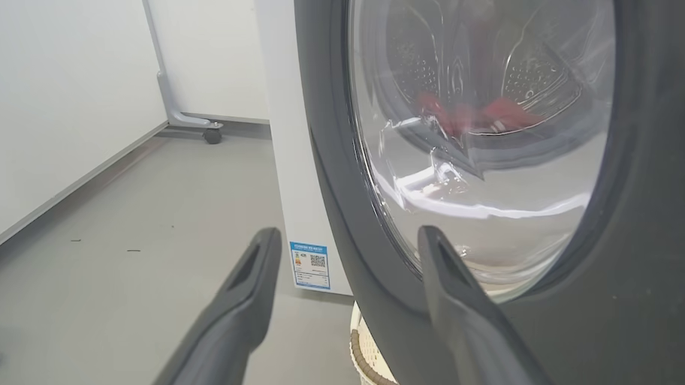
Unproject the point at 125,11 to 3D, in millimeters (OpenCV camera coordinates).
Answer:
(-585, -487, 948)

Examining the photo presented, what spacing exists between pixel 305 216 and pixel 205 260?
0.303m

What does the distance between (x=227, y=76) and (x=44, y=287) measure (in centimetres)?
69.0

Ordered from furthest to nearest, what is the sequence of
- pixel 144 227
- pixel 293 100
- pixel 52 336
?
pixel 144 227
pixel 52 336
pixel 293 100

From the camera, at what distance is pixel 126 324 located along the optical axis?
24.16 inches

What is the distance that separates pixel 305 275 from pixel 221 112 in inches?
28.97

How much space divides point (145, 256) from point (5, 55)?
497mm

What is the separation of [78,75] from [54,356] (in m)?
0.647

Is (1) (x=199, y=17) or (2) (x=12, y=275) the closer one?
(2) (x=12, y=275)

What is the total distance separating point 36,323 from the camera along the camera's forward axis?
2.033 ft

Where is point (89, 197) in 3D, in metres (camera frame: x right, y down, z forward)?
(-0.638, 0.015, 0.917)

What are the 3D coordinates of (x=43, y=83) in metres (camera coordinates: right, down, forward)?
(-0.667, -0.242, 0.786)

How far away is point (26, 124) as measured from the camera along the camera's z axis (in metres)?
0.771

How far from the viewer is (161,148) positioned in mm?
1109

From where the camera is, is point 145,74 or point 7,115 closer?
point 7,115

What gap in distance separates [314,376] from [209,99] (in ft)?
2.950

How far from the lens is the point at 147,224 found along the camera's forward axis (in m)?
0.828

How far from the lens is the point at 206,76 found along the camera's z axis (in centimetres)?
108.8

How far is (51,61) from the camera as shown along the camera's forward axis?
0.794 meters

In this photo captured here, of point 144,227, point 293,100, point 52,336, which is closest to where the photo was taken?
point 293,100

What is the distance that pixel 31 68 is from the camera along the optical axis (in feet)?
2.472

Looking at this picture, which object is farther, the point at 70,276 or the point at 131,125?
the point at 131,125

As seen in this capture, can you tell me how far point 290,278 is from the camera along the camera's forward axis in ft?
2.243
